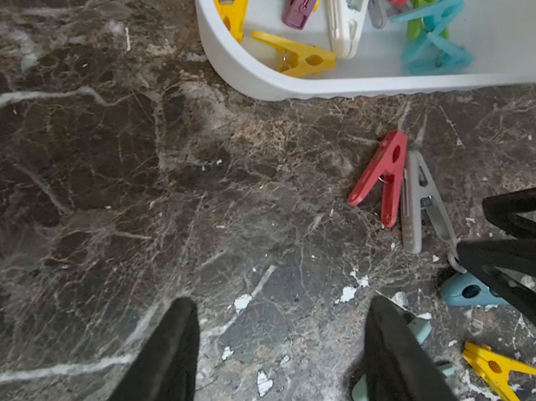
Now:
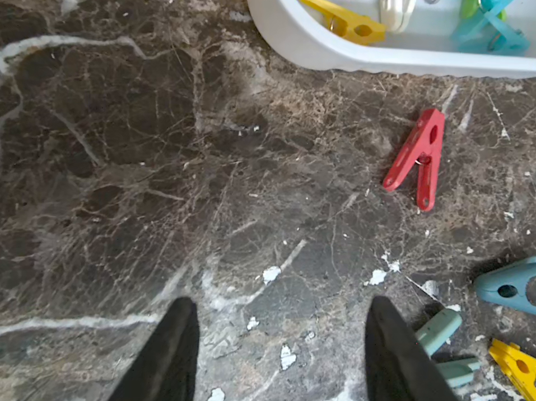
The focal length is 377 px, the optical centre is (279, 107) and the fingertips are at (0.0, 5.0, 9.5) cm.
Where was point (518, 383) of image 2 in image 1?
[493, 384]
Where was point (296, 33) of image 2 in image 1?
[243, 72]
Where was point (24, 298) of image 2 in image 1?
out of view
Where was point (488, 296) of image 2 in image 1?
[454, 300]
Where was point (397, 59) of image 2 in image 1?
[343, 87]
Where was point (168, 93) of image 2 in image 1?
[131, 136]
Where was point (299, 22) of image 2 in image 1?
[242, 63]
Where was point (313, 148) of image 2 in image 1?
[276, 175]
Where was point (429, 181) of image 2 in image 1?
[392, 197]
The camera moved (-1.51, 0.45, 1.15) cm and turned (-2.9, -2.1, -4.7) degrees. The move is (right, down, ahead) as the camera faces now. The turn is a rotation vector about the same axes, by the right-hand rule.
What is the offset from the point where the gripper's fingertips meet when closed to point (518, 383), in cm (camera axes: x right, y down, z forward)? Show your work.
In image 1: (493, 384)
Lens distortion: small
With the camera's turn undone = (493, 384) rotated by (2.9, 2.1, 4.7) degrees = (481, 377)
Shift in x = 481 − 518 = -37 px
Pixels from centre = 481 − 279 = 202 px
Depth = (focal length × move right − pixels from centre × move ahead) ÷ shift = (377 × (-1.51) − 202 × 1.15) ÷ (-37) = (-569.27 − 232.3) ÷ (-37) = -801.57 ÷ (-37) = 21.7 cm
Right of the camera ≈ 13.8 cm
Down from the camera ≈ 15.0 cm
From the fingertips = (right, down, depth) − fingertips = (13.8, 15.0, 21.7) − (0.0, 5.0, 9.5) = (13.8, 10.0, 12.2) cm
Between the fingers? no
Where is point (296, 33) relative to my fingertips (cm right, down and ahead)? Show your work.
In image 1: (243, 72)
Lens distortion: small
With the camera's turn undone = (243, 72) rotated by (2.9, 2.1, 4.7) degrees = (260, 51)
Shift in x = 260 − 296 = -36 px
Pixels from centre = 260 − 279 = -19 px
Depth = (focal length × move right − pixels from centre × move ahead) ÷ shift = (377 × (-1.51) − (-19) × 1.15) ÷ (-36) = (-569.27 − (-21.85)) ÷ (-36) = -547.42 ÷ (-36) = 15.2 cm
Right of the camera ≈ 0.7 cm
Down from the camera ≈ -2.8 cm
From the fingertips = (right, down, depth) − fingertips = (0.7, -2.8, 15.2) − (0.0, 5.0, 9.5) = (0.7, -7.8, 5.7) cm
Between the fingers? no
